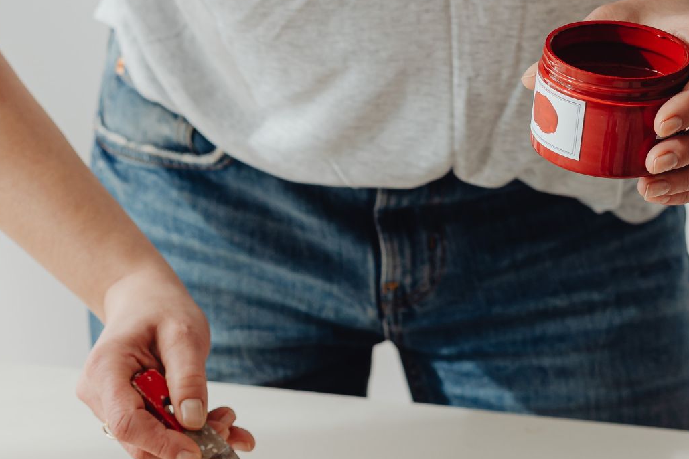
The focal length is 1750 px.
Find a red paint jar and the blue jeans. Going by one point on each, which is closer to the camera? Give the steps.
Red paint jar: at (604, 95), depth ≈ 81.8 cm
Blue jeans: at (416, 279), depth ≈ 113.9 cm
Compare the depths: 81.8 < 113.9
Closer: red paint jar
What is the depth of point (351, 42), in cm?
104.1
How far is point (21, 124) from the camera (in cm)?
106.1
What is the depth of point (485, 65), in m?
1.017
